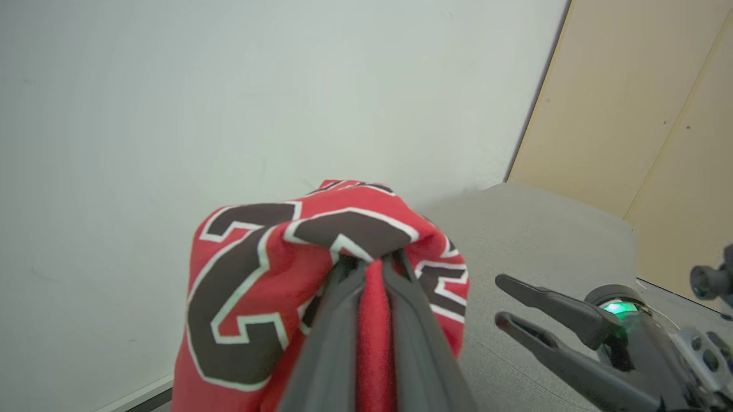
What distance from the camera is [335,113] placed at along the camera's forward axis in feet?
1.966

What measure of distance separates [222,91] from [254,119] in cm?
6.6

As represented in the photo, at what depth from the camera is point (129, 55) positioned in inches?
13.08

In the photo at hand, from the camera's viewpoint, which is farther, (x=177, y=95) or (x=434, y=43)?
(x=434, y=43)

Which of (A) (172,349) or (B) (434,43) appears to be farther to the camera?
(B) (434,43)

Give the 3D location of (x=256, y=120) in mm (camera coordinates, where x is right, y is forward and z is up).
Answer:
(-193, 483, 171)

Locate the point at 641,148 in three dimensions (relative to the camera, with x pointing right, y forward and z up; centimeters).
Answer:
(123.1, 119.4, 31.2)

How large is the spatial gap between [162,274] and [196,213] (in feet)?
0.393

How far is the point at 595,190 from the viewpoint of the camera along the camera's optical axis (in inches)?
52.96

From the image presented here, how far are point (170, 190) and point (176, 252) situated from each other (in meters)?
0.111

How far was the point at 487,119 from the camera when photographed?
45.09 inches

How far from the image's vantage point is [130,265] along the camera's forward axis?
16.66 inches

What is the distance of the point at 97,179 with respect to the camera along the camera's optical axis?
35.5 centimetres

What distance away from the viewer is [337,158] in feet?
2.148

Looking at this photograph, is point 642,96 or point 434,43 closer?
point 434,43

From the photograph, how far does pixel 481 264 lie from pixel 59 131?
0.700m

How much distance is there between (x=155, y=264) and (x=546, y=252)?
82.2cm

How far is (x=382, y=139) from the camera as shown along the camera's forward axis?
0.742 meters

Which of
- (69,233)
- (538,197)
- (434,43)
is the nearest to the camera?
(69,233)

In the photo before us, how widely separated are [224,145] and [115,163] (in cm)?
14.9

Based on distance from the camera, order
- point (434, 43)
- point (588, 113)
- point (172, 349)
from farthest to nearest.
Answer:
point (588, 113) → point (434, 43) → point (172, 349)

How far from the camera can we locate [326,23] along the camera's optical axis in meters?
0.503

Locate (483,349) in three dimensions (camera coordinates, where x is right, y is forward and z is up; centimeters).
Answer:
(18.3, 43.5, -20.8)
